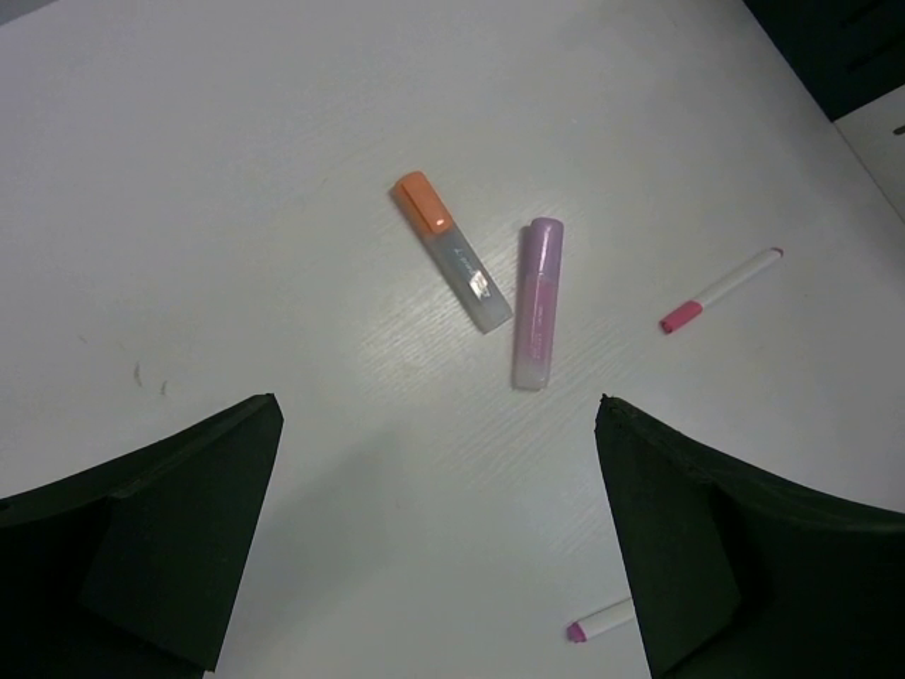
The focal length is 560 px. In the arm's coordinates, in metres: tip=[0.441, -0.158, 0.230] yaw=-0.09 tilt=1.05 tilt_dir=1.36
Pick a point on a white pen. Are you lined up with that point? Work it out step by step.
White pen: pixel (720, 290)
Spot straight below the gripper: (378, 422)
Offset right in the image ≈ 0.259 m
Offset up in the image ≈ 0.099 m
Image right, in the arm's axes = (cos(yaw), sin(yaw)) = (cos(-0.09), sin(-0.09)) = (0.996, -0.090)
Image up, in the arm's axes = (-sin(yaw), cos(yaw)) = (0.090, 0.996)
Move = offset right · image right + offset up · image up = 0.259 · (0.996, -0.090) + 0.099 · (0.090, 0.996) = (0.267, 0.075) m
New position = tip + move = (0.441, -0.158) + (0.267, 0.075) = (0.708, -0.083) m
Length of the move = √(0.267² + 0.075²) = 0.277 m
Lined up (within 0.02 m)? 0.277 ≥ 0.02, so no
